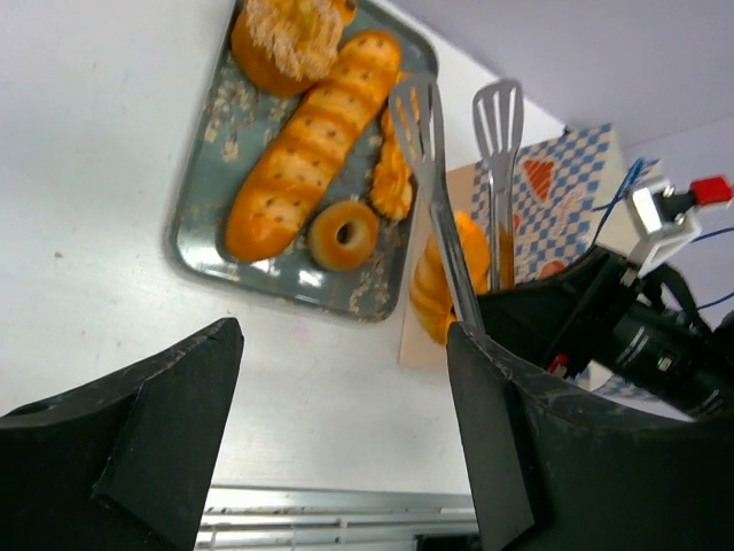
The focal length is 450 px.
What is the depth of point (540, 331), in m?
0.33
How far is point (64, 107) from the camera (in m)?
0.45
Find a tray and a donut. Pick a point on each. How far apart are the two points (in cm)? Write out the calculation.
Tray: pixel (243, 117), depth ~ 54.1 cm
Donut: pixel (342, 234), depth ~ 57.7 cm
Gap in the image plane ~ 18.1 cm
Depth gap = 57.7 - 54.1 = 3.6 cm
Straight-line distance = sqrt(gap in the image plane**2 + depth gap**2) = sqrt(18.1**2 + 3.6**2) = 18.5 cm
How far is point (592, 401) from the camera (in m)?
0.08
